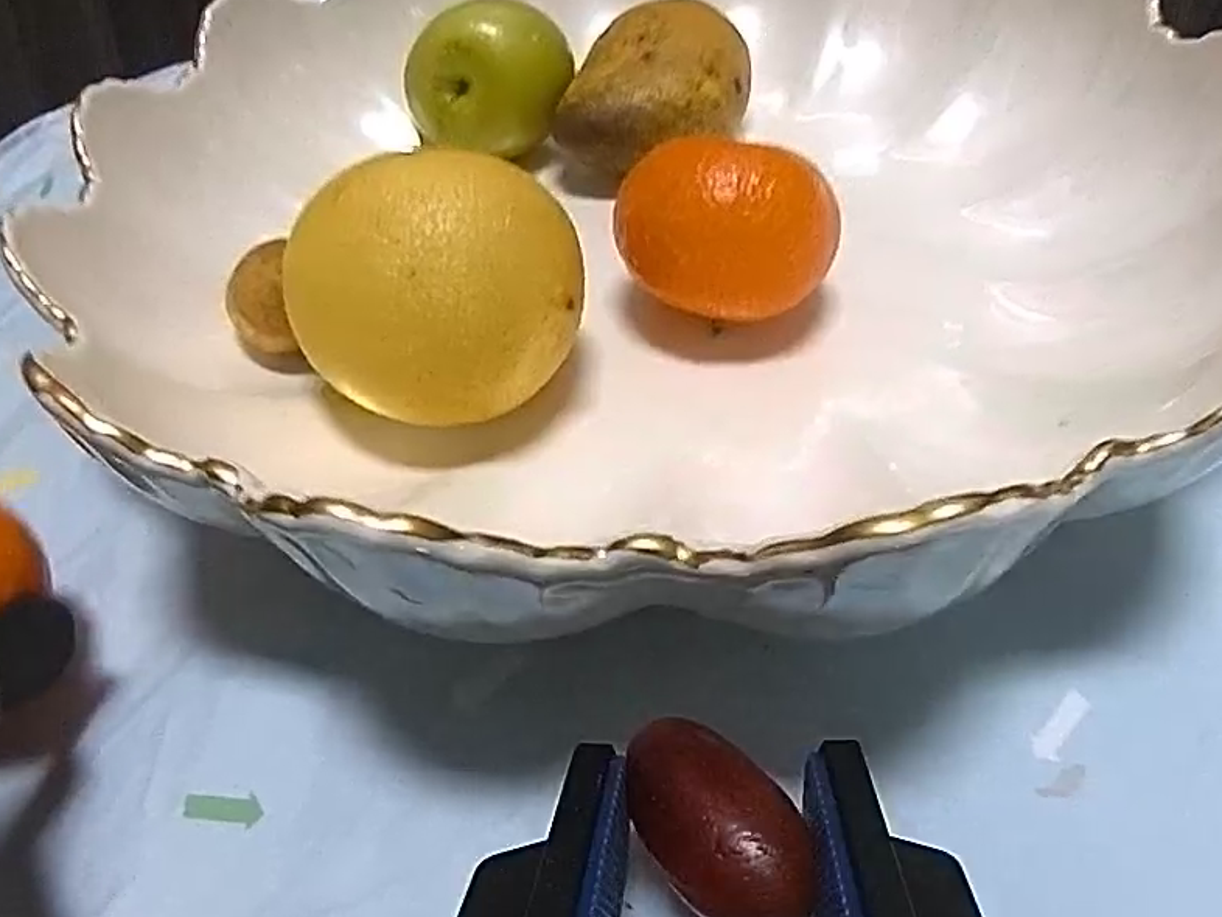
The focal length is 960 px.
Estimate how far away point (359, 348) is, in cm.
16.2
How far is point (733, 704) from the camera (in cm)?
15.7
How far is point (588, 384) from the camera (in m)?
0.199
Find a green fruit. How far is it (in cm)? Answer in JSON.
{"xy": [487, 64], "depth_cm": 23.3}
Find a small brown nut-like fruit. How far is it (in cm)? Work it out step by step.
Pixel: (712, 815)
Edges: (665, 871), (776, 785)
Apparent span = sqrt((776 - 665)^2 + (871 - 785)^2) = 140 px
True span ≈ 1.7 cm
Distance = focal length * true span / apparent span = 960 * 1.7 / 140 = 11.7 cm
